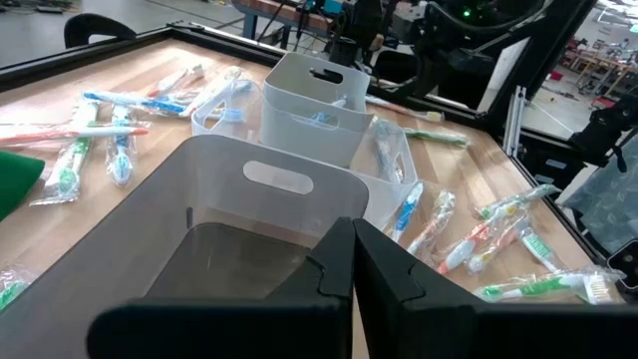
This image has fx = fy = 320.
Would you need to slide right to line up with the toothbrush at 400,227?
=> yes
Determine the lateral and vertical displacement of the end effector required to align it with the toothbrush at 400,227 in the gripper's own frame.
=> right 7.7 centimetres / down 11.5 centimetres
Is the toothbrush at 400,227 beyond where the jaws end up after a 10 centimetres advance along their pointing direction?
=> yes
